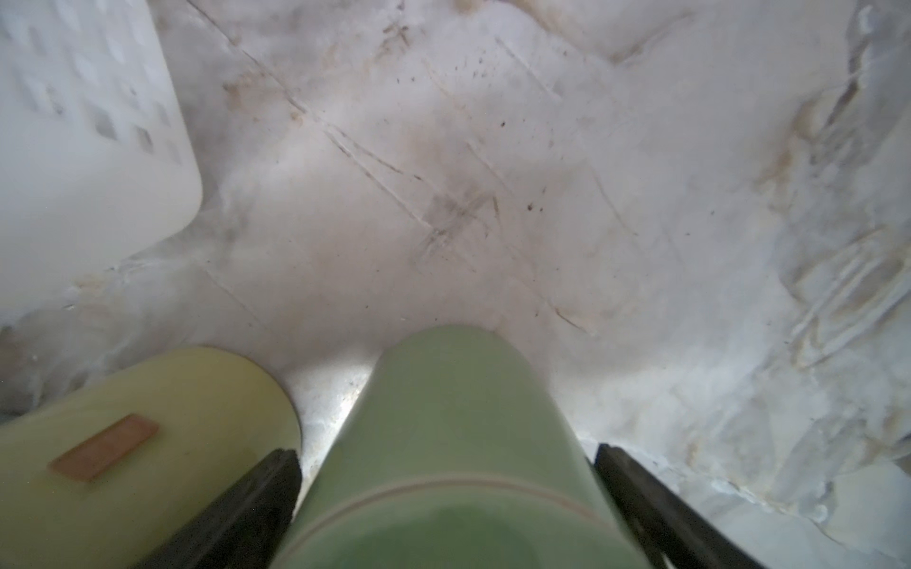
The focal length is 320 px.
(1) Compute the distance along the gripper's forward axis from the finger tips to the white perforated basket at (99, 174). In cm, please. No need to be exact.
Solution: 1
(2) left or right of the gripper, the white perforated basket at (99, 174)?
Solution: left
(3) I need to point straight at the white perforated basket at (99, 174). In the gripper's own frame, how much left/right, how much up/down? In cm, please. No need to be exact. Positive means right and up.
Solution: (-8, 8)
